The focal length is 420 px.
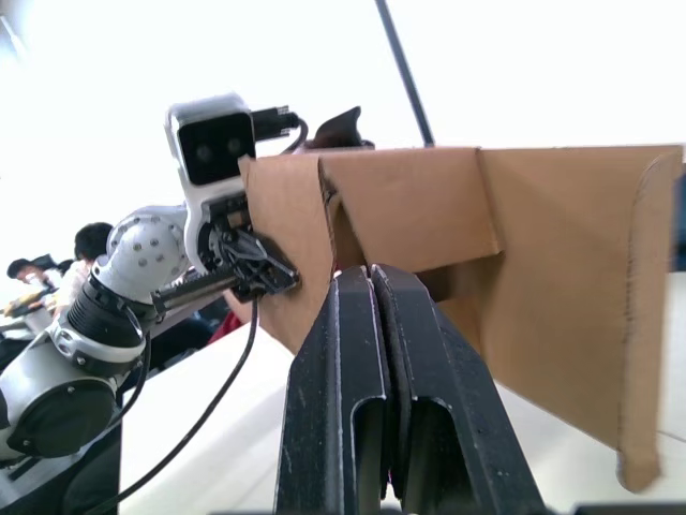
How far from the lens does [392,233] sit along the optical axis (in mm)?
119

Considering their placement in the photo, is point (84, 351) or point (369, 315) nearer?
point (369, 315)

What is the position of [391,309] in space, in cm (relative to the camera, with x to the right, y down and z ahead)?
(0.8, 0.9, 7.2)

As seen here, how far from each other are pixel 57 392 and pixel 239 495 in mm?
228

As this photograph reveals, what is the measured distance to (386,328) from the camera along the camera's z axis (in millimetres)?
71

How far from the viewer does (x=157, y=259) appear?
0.284m

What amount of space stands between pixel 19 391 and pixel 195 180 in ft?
0.607

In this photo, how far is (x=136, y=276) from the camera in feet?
0.920

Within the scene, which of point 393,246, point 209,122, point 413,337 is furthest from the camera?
point 209,122

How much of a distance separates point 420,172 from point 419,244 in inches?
0.87

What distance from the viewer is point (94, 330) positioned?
284mm

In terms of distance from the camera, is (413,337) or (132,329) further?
(132,329)

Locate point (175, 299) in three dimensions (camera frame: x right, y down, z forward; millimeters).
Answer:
(-85, 23, 213)

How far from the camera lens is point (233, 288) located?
0.752 feet

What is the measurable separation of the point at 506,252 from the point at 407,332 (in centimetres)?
8.2

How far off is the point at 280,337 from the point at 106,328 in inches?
5.73

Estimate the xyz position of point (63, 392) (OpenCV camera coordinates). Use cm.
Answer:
(-18.3, 9.0, 27.2)

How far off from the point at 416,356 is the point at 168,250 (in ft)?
0.851

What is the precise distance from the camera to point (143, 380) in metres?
0.348

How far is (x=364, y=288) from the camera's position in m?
0.079

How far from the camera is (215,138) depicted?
0.223 meters

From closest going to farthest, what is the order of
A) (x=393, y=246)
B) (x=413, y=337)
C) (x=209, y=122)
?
(x=413, y=337)
(x=393, y=246)
(x=209, y=122)

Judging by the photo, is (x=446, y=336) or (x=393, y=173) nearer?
(x=446, y=336)
